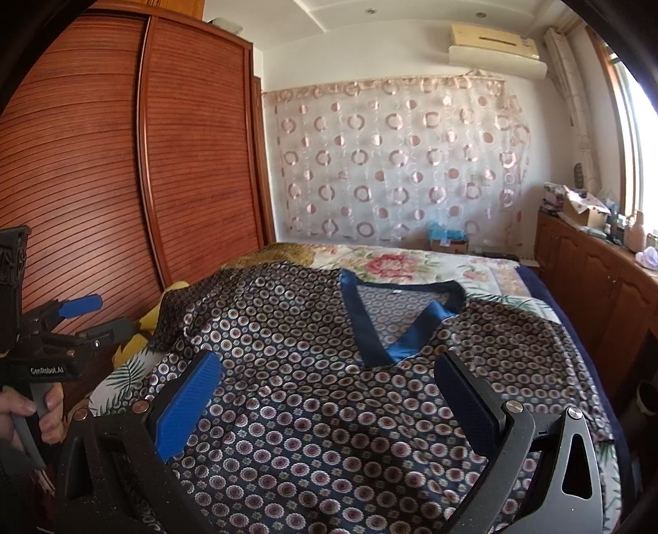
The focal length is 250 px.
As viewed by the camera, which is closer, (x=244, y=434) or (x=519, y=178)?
(x=244, y=434)

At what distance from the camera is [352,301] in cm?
42.7

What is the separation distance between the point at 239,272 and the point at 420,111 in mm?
1986

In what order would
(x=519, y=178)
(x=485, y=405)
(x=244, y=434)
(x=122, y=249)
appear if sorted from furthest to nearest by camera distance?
(x=519, y=178)
(x=122, y=249)
(x=244, y=434)
(x=485, y=405)

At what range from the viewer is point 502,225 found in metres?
1.715

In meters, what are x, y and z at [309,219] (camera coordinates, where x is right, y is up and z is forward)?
(-0.159, 0.583, 2.332)

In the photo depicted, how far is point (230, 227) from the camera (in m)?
1.187

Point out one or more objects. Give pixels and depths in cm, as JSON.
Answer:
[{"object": "plain blue V-neck collar", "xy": [411, 329], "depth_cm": 34.3}, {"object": "floral sheet", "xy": [411, 263], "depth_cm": 128.7}]

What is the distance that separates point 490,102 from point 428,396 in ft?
7.397

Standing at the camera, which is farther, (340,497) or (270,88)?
(270,88)

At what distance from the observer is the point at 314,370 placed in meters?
0.290

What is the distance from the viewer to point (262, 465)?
179 millimetres

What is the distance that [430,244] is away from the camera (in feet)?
6.023

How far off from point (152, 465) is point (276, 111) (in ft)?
8.561

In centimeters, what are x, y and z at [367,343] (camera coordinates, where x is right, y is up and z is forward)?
(5.2, -7.9, 32.7)

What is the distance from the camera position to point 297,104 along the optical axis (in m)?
1.918

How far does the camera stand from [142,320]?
521 millimetres

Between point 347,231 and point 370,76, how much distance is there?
4.710 ft
